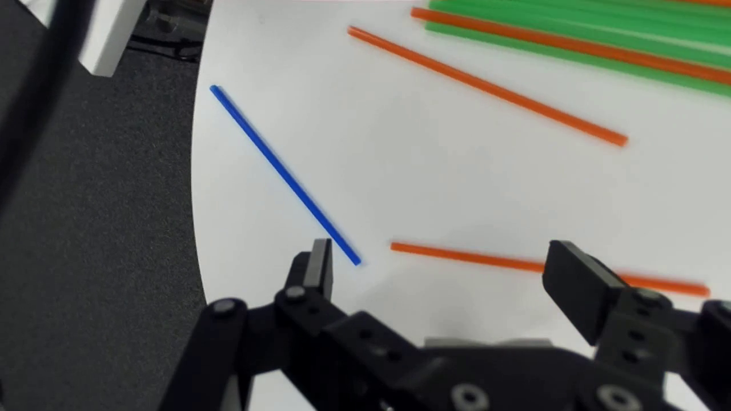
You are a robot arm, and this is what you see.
Of pixel <585, 32> and the orange straw at <468, 256>, the one sitting further away is the orange straw at <468, 256>.
Of pixel <712, 241> and the blue straw at <285, 175>, the more remote from the camera is the blue straw at <285, 175>.
In camera coordinates, pixel <395, 137> has a depth of 36.6 cm.
In this image, the depth of pixel <214, 184> is roughly 45.5 cm.
From where the picture was taken, pixel <523, 253> is about 34.4 cm away.
Pixel <303, 28> lies at roughly 37.7 cm from the camera.
The z-distance from the camera to pixel <380, 241> is 39.3 cm.
